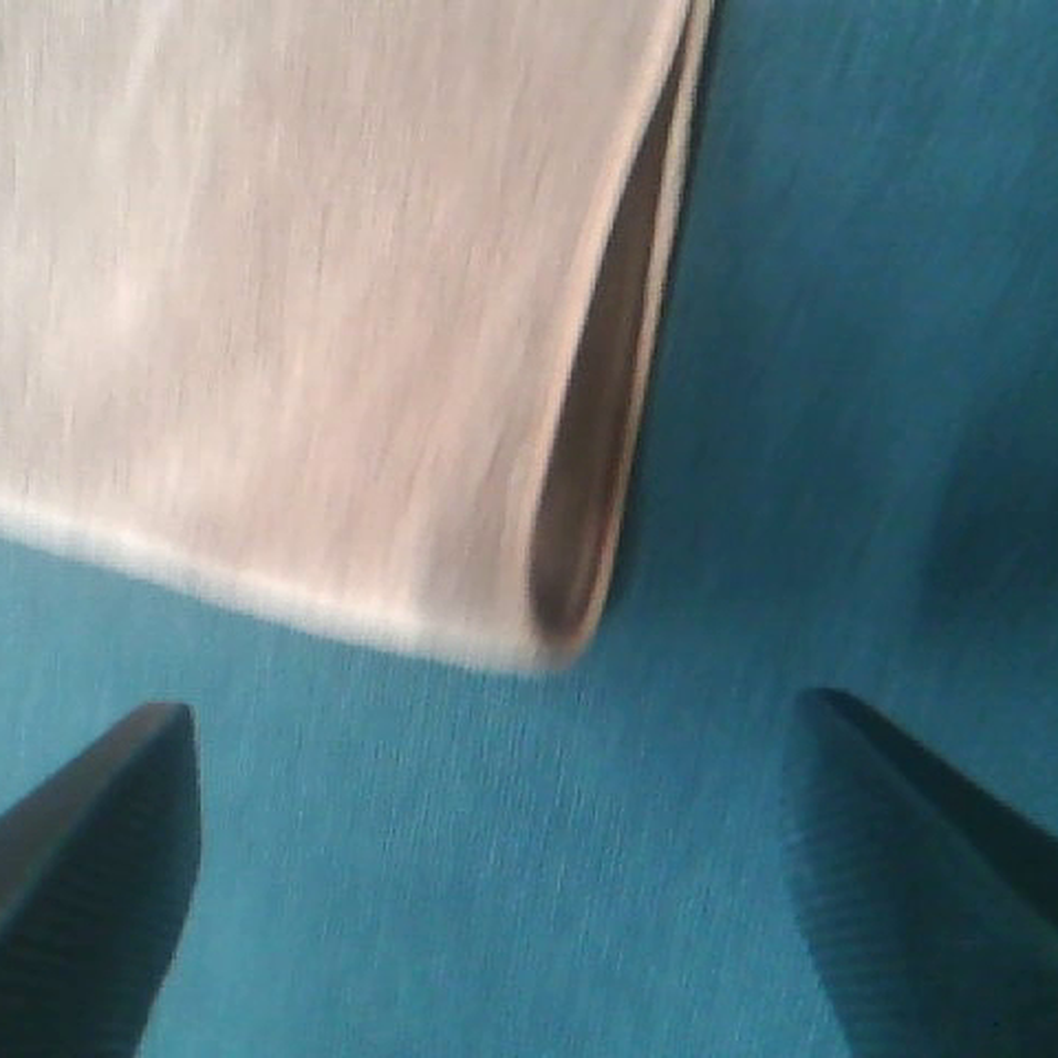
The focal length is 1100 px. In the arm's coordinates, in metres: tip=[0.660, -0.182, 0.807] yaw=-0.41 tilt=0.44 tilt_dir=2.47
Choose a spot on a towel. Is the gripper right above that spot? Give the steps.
Towel: pixel (250, 307)
Spot straight below the gripper: (614, 623)
Offset right in the picture ~ -0.064 m
Offset up in the picture ~ 0.044 m
Picture right, in the arm's axes = (cos(yaw), sin(yaw)) = (cos(-0.41), sin(-0.41)) = (0.917, -0.399)
Picture up, in the arm's axes = (-sin(yaw), cos(yaw)) = (0.399, 0.917)
Move = offset right * picture right + offset up * picture up = -0.064 * (0.917, -0.399) + 0.044 * (0.399, 0.917) = (-0.041, 0.066) m
Goal = tip + move = (0.660, -0.182) + (-0.041, 0.066) = (0.619, -0.116) m
Length of the move = sqrt((-0.041)**2 + 0.066**2) = 0.078 m
Lined up (within 0.02 m)? 0.078 >= 0.02, so no
